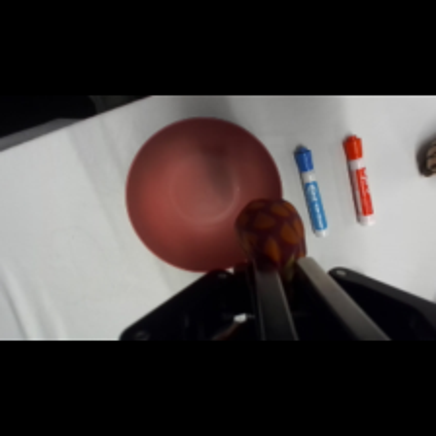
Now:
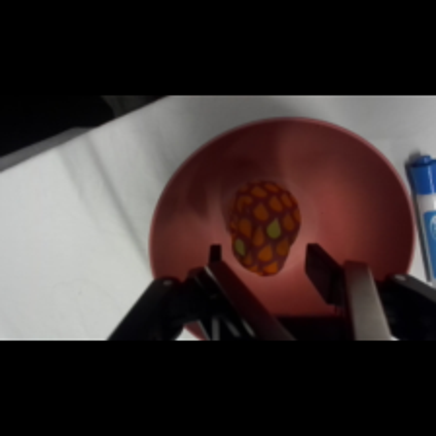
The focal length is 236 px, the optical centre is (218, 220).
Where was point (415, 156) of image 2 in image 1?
[299, 147]
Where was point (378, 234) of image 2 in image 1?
[270, 191]
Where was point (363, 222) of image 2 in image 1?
[263, 185]
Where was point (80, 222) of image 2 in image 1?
[79, 183]
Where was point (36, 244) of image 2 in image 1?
[44, 197]
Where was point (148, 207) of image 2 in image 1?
[129, 173]
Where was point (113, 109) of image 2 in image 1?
[96, 106]
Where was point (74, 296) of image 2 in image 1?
[71, 239]
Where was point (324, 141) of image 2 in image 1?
[234, 132]
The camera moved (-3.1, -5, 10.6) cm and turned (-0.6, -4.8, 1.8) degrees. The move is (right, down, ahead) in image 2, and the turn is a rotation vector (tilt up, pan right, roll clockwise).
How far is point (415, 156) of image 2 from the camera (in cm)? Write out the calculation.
In image 1: (299, 147)
Lens distortion: small
Corrected for the turn = (299, 147) rotated by (0.6, 4.8, -1.8) degrees = (320, 139)
Disparity in x = 320 - 415 = -95 px
Pixels from centre = 320 - 218 = 102 px
Depth = (focal length * move right - pixels from centre * move ahead) / disparity = (236 * (-3.1) - 102 * 10.6) / (-95) = (-731.6 - 1081.2) / (-95) = -1812.8 / (-95) = 19.1 cm
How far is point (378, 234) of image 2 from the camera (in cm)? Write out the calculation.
In image 1: (270, 191)
Lens distortion: small
Corrected for the turn = (270, 191) rotated by (0.6, 4.8, -1.8) degrees = (290, 186)
Disparity in x = 290 - 378 = -88 px
Pixels from centre = 290 - 218 = 72 px
Depth = (focal length * move right - pixels from centre * move ahead) / disparity = (236 * (-3.1) - 72 * 10.6) / (-88) = (-731.6 - 763.2) / (-88) = -1494.8 / (-88) = 17.0 cm
